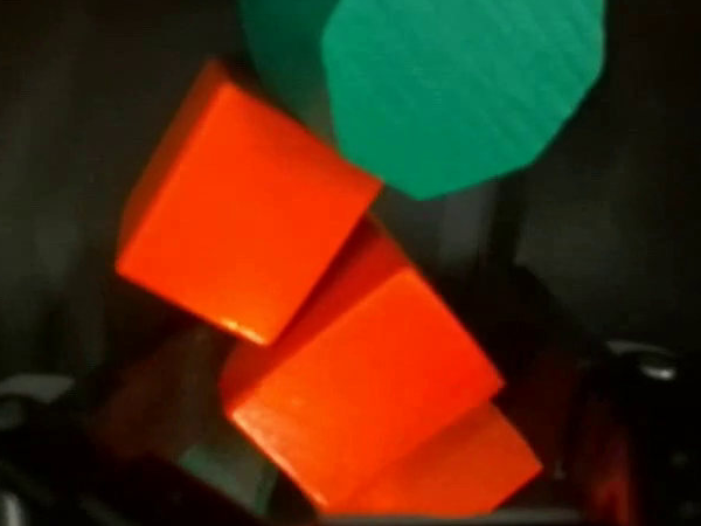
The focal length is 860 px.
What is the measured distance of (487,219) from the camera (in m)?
0.170

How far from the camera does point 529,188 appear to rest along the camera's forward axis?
168 mm

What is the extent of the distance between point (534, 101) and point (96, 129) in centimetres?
7.4

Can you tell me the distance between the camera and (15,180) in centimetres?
13.9

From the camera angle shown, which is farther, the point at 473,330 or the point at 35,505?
the point at 473,330

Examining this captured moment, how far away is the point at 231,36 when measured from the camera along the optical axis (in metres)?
0.146

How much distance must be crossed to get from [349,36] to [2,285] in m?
0.078

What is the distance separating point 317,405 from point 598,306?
0.191ft

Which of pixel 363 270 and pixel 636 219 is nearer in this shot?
pixel 363 270

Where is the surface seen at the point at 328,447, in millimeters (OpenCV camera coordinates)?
(-4, 31, 145)

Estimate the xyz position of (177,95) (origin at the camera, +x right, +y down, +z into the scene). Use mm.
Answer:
(-30, -29, 147)

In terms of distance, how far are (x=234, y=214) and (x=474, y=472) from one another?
64 millimetres

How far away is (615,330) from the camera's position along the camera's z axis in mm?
165

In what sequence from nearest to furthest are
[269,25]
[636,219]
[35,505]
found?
[35,505], [269,25], [636,219]

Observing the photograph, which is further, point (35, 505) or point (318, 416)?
point (318, 416)

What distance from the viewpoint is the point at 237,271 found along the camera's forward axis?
0.133 m

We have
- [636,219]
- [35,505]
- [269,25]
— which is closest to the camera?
[35,505]

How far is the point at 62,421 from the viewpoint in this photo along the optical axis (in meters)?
0.106

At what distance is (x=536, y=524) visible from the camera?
0.099 metres

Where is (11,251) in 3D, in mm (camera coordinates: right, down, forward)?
(-59, -2, 142)

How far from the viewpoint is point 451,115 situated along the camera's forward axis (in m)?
0.110

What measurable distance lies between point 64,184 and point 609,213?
9.7 cm

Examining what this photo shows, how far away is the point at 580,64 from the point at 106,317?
0.092 metres
